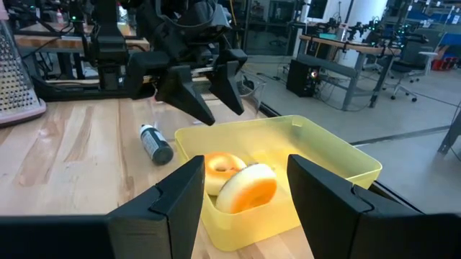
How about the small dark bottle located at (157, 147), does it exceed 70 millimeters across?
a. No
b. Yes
a
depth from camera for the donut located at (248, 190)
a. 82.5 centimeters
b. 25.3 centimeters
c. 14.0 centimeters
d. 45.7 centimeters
b
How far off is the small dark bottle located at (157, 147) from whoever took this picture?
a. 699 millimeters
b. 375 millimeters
b
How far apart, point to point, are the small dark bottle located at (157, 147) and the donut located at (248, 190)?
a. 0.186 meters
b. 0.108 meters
a
